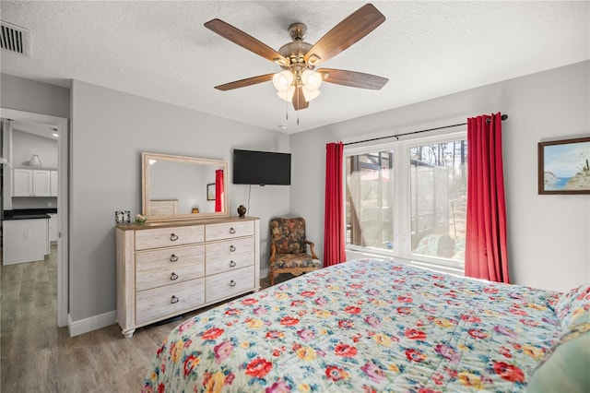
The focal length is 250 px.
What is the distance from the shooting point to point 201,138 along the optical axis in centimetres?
349

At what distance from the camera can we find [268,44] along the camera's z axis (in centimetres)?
194

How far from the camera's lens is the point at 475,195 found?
2.65 m

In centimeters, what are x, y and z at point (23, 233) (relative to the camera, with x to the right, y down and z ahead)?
(-528, 73, 495)

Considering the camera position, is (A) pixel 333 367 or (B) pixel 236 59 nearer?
(A) pixel 333 367

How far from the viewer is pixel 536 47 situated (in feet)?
6.44

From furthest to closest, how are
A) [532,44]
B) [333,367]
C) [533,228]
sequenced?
[533,228] > [532,44] > [333,367]

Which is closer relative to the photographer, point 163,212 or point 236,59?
point 236,59

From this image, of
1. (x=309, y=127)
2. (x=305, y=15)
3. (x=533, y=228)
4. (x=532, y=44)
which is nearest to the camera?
(x=305, y=15)

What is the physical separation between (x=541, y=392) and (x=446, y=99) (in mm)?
2950

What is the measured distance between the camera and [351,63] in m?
2.19

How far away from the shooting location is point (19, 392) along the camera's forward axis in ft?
5.76

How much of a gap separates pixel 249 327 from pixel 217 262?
6.65ft

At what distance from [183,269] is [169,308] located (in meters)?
0.41

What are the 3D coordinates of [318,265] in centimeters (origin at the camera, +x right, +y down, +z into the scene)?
(34, 100, 369)

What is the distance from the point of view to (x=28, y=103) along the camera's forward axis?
2494 mm

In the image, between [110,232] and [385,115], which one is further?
[385,115]

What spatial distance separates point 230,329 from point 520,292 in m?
1.80

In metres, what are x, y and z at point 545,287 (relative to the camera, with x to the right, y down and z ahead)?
(2.28, 0.83, 2.32)

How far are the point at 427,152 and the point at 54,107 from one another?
417 cm

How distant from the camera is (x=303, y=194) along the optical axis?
438 cm

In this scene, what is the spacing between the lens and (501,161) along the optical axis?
98.2 inches

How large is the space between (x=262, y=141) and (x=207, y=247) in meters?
2.03
